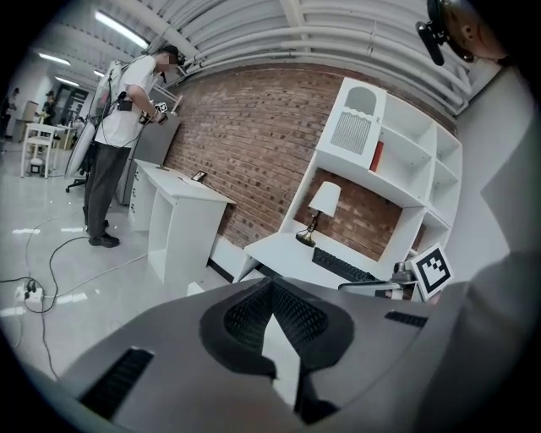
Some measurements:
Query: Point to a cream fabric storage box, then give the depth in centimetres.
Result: No cream fabric storage box in view, so I can't say.
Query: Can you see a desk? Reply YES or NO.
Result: YES
